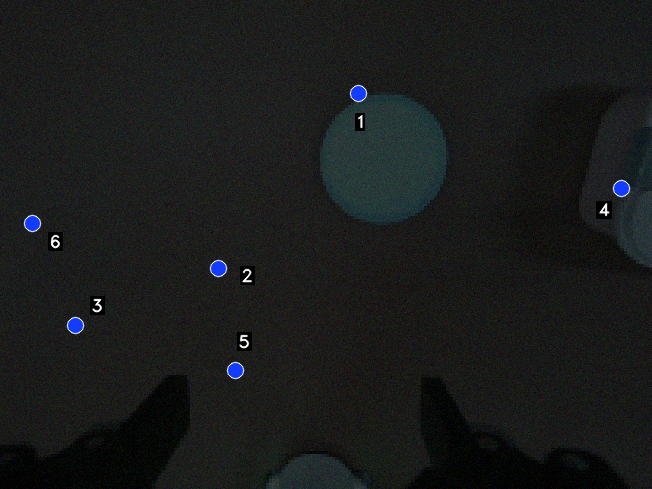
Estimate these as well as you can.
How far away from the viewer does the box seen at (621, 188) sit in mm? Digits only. 465
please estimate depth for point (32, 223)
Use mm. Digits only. 653
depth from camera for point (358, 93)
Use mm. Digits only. 573
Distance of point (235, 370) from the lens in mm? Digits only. 692
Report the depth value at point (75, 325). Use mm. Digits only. 692
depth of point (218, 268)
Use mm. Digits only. 650
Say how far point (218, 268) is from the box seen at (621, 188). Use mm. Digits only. 571
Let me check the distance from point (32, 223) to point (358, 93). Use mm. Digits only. 574
